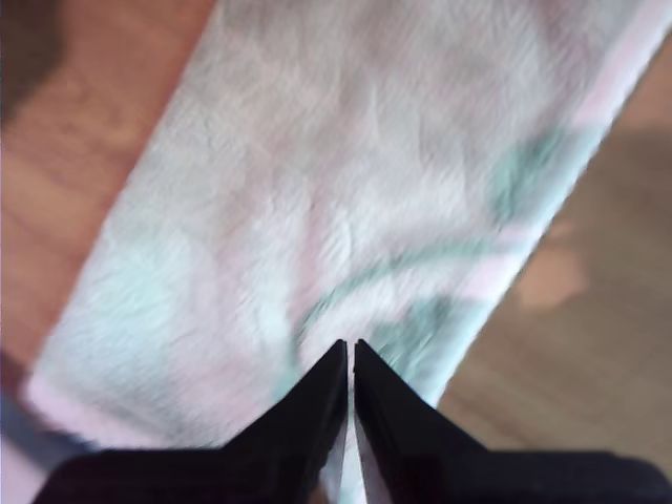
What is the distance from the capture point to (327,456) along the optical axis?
0.304 ft

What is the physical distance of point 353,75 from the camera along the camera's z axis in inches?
6.47

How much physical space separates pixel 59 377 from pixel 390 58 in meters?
0.179

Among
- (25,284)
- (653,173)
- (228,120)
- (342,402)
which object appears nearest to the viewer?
(342,402)

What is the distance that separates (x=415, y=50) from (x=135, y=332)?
0.145m

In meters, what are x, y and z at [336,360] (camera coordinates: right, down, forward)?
(-0.002, 0.026, 0.115)

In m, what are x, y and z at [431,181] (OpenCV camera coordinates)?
(0.029, -0.024, 0.155)

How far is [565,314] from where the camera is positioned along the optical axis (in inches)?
6.02

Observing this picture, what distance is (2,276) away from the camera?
20.8 centimetres

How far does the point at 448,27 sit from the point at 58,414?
211 mm

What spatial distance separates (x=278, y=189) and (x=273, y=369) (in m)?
0.063

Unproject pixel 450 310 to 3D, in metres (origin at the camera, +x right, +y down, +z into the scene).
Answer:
(0.035, 0.018, 0.153)

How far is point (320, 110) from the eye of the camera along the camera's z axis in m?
0.163

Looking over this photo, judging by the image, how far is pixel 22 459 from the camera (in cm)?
20.4

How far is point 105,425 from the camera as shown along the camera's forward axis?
7.47 inches

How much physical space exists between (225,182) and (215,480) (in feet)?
0.436

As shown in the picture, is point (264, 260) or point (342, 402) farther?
point (264, 260)

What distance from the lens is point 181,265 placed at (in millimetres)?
178

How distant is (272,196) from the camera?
167mm

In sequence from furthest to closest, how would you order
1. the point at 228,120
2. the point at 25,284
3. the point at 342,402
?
the point at 25,284, the point at 228,120, the point at 342,402

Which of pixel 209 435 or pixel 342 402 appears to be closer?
pixel 342 402

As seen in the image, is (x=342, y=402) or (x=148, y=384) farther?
(x=148, y=384)

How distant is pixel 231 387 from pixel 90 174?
0.348ft
